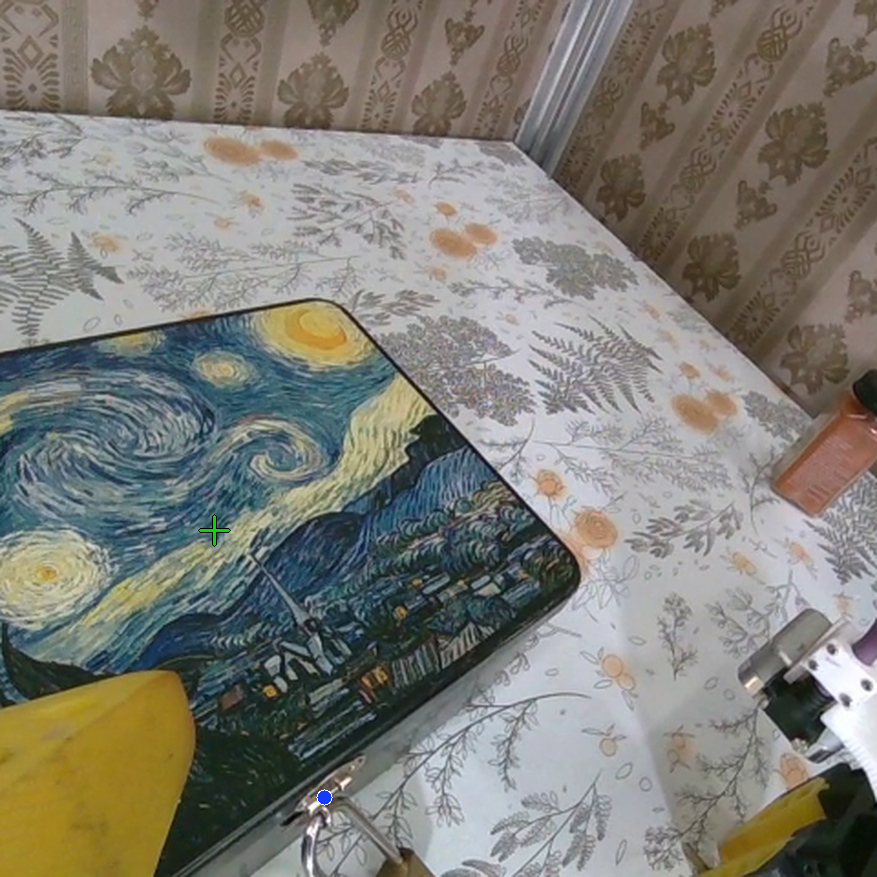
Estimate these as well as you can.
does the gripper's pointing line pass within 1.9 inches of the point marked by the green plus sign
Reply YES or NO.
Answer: NO
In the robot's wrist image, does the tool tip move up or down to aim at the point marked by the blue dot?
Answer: Head down to aim at the point marked by the blue dot.
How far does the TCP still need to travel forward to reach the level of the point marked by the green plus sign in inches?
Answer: Roughly 4.7 inches.
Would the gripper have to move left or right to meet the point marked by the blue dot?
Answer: Left.
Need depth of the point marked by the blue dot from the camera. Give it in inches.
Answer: It's roughly 7.8 inches from the lens.
